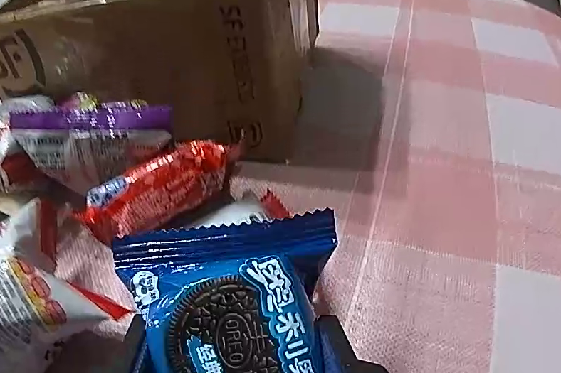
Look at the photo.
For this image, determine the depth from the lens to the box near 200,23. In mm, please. 222 millimeters.
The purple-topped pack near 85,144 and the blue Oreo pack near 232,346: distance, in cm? 15.9 centimeters.
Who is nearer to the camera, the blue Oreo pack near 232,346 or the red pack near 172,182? The blue Oreo pack.
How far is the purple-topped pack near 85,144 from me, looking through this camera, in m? 0.221 meters.
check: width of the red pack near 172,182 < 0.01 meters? No.
